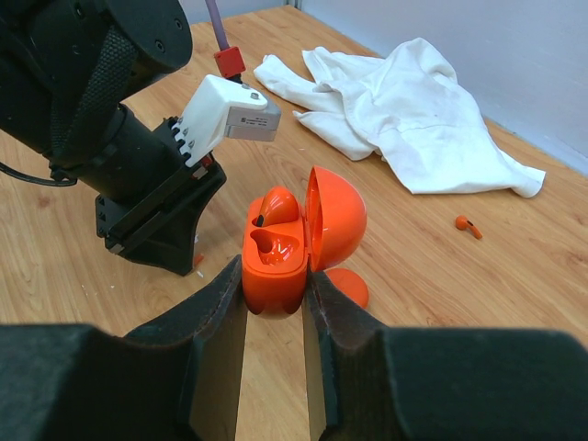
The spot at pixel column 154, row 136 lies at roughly 10.0 inches from the camera.
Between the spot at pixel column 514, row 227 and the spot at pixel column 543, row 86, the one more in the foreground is the spot at pixel column 514, row 227.
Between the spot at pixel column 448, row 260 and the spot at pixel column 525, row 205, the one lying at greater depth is the spot at pixel column 525, row 205.
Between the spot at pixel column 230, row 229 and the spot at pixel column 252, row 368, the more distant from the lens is the spot at pixel column 230, row 229.
